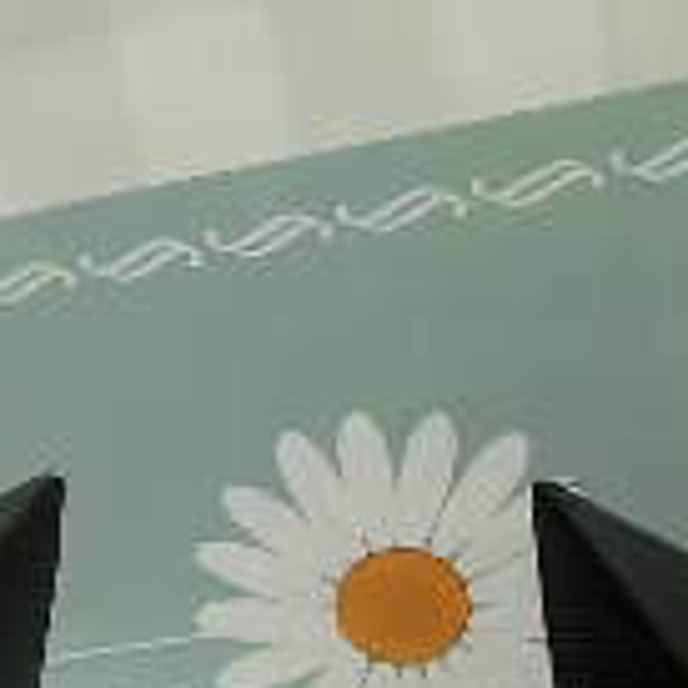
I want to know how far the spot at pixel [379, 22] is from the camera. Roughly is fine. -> 0.30 metres
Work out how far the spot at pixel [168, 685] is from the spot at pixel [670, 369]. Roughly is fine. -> 0.17 metres
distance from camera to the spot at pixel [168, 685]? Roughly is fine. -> 0.36 metres
